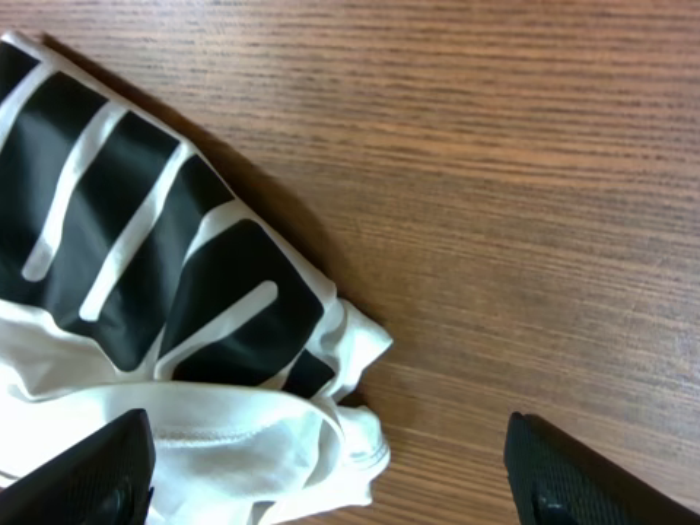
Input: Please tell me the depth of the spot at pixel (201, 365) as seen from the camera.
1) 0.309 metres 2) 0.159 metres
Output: 2) 0.159 metres
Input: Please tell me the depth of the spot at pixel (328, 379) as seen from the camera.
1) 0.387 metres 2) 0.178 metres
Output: 2) 0.178 metres
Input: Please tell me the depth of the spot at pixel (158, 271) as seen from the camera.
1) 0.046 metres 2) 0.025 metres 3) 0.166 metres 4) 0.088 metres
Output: 3) 0.166 metres
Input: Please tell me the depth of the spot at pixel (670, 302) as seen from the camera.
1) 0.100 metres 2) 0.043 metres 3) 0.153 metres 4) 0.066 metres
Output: 3) 0.153 metres
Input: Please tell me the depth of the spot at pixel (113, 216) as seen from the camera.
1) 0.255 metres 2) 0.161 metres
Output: 2) 0.161 metres
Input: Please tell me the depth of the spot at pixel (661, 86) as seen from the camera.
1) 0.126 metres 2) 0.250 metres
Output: 1) 0.126 metres
